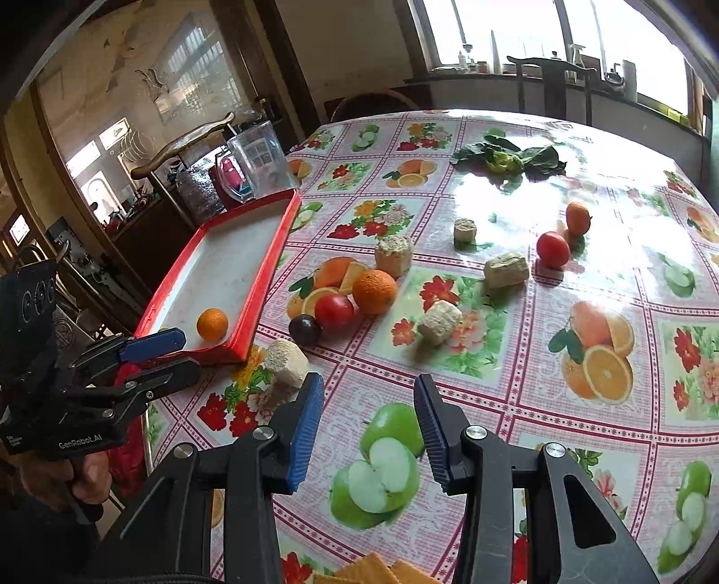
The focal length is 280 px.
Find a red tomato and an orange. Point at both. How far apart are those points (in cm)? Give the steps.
Red tomato: pixel (552, 248), depth ≈ 19.8 cm
Orange: pixel (375, 289), depth ≈ 21.1 cm
Gap in the image plane ≈ 16.0 cm
Depth gap = 21.1 − 19.8 = 1.3 cm
Total distance = √(gap in the image plane² + depth gap²) = √(16.0² + 1.3²) = 16.1 cm
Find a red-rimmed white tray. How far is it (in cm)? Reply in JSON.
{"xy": [225, 266], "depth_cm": 35.6}
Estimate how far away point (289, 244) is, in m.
0.346
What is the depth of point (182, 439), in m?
0.192
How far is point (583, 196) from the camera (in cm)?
25.7
